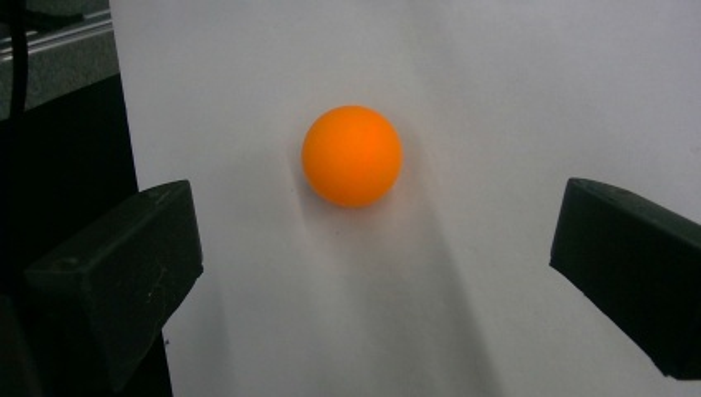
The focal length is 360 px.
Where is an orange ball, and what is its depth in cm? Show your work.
Pixel: (351, 149)
Edge pixels: (301, 156), (400, 156)
Span in pixels = 400 - 301 = 99 px
Actual span ~ 3.8 cm
Depth = focal length * actual span / span in pixels = 360 * 3.8 / 99 = 13.8 cm
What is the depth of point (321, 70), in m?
0.184
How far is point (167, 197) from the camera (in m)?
0.077
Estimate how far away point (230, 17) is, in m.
0.198
